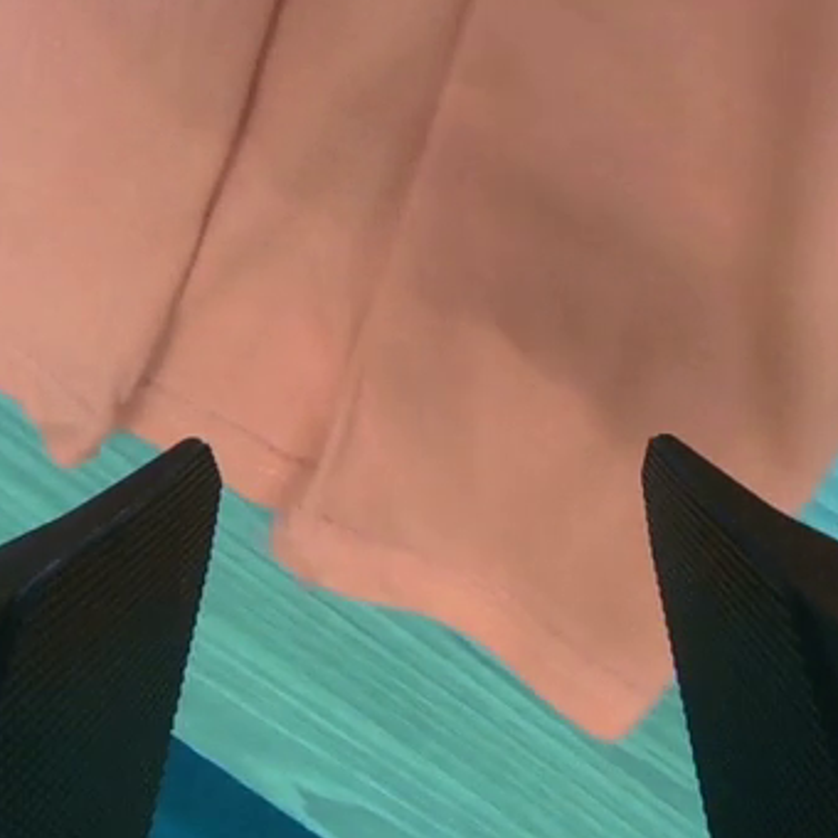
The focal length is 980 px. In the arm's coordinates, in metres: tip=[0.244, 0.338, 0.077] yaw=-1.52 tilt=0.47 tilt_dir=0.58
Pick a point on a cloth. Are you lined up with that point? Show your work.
Cloth: at (425, 122)
Spot straight below the gripper: (502, 309)
Error right in the image ≈ -0.014 m
Error up in the image ≈ 0.038 m
Image right, in the arm's axes = (cos(yaw), sin(yaw)) = (cos(-1.52), sin(-1.52)) = (0.051, -0.999)
Image up, in the arm's axes = (-sin(yaw), cos(yaw)) = (0.999, 0.051)
Move = error right × image right + error up × image up = -0.014 × (0.051, -0.999) + 0.038 × (0.999, 0.051) = (0.037, 0.016) m
New position = tip + move = (0.244, 0.338) + (0.037, 0.016) = (0.281, 0.354) m
Distance to move = √(0.037² + 0.016²) = 0.040 m
Lined up (within 0.02 m)? 0.040 ≥ 0.02, so no
